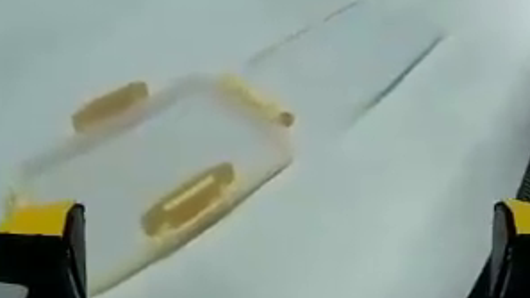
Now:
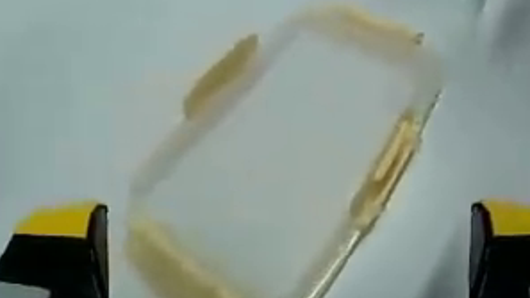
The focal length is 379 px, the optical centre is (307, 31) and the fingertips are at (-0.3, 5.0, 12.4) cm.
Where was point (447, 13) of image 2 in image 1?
[332, 103]
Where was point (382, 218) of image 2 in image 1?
[181, 252]
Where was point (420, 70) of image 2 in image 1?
[276, 145]
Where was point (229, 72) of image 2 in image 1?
[116, 106]
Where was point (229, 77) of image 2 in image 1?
[116, 111]
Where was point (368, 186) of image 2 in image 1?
[158, 211]
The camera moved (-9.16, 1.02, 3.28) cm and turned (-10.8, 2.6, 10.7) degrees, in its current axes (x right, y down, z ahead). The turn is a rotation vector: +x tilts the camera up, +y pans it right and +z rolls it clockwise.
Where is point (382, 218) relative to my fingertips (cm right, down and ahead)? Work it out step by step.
In image 1: (181, 252)
Lens distortion: too large to triangulate
Estimated depth ≈ 15.8 cm
Right of the camera ≈ 3.5 cm
Down from the camera ≈ 8.7 cm
Offset = (right, down, depth) - fingertips = (3.5, 8.7, 15.8) - (-0.3, 5.0, 12.4) = (3.8, 3.7, 3.4) cm
Between the fingers? no
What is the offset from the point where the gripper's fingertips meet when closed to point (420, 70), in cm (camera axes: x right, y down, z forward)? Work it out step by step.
In image 1: (276, 145)
Lens distortion: small
Without the rotation = (276, 145) rotated by (10.8, -2.6, -10.7) degrees = (275, 76)
Shift in x = 275 - 420 = -145 px
Pixels from centre = 275 - 307 = -32 px
Depth = (focal length × move right - pixels from centre × move ahead) / shift = (379 × (-9.16) - (-32) × 3.28) / (-145) = (-3471.64 - (-104.96)) / (-145) = -3366.68 / (-145) = 23.2 cm
Right of the camera ≈ 7.2 cm
Down from the camera ≈ 2.5 cm
Offset = (right, down, depth) - fingertips = (7.2, 2.5, 23.2) - (-0.3, 5.0, 12.4) = (7.5, -2.5, 10.8) cm
Between the fingers? no
